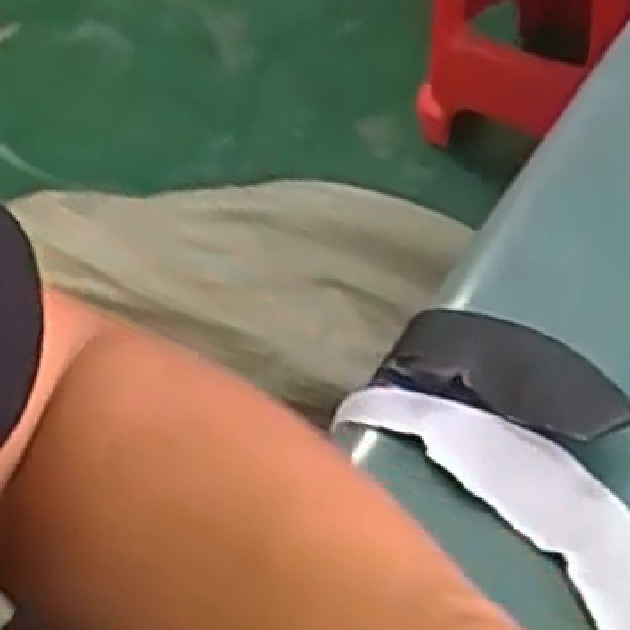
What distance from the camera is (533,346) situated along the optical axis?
0.396m

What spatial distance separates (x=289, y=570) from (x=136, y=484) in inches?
1.76

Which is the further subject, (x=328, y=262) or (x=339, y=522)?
(x=328, y=262)

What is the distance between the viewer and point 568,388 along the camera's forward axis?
0.377 meters

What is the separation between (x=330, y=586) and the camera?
231mm

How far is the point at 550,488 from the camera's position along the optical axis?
36.3cm

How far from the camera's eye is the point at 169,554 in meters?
0.262

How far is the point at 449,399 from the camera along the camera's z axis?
39.0 centimetres

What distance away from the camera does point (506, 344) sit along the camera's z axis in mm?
402

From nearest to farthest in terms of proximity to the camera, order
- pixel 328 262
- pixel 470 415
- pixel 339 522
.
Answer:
pixel 339 522
pixel 470 415
pixel 328 262

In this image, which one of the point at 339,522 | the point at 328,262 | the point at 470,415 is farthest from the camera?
the point at 328,262

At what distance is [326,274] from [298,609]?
76.6cm

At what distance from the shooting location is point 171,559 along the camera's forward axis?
0.261 metres

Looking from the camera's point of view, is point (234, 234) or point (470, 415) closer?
point (470, 415)

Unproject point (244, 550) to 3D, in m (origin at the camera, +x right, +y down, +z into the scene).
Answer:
(-0.014, 0.047, 0.248)

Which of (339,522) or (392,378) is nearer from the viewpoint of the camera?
(339,522)

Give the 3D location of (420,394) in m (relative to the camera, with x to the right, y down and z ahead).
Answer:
(0.033, 0.025, 0.393)

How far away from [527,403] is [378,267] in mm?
620

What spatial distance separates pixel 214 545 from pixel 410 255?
772 mm

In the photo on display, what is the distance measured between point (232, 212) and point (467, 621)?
32.70 inches

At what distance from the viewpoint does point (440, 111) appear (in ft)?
6.059

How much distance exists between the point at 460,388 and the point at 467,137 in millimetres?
1411

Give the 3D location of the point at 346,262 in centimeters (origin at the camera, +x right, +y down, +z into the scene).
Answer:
(2.5, -4.1, 100.1)
